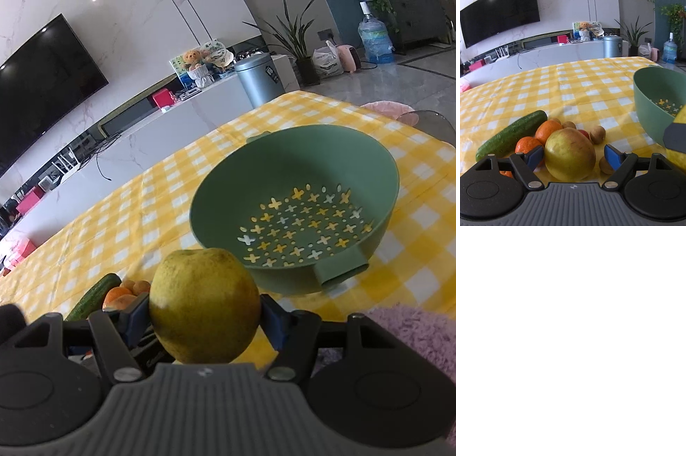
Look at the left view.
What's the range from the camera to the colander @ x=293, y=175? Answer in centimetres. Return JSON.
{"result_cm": 31.8}
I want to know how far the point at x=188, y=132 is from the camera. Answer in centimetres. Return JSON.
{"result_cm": 170.6}
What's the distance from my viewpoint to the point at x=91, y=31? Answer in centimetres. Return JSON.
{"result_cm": 127.8}
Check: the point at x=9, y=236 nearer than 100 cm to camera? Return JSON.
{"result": false}
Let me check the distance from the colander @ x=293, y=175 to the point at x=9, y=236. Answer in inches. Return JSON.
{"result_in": 91.8}
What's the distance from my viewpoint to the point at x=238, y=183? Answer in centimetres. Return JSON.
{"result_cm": 30.9}
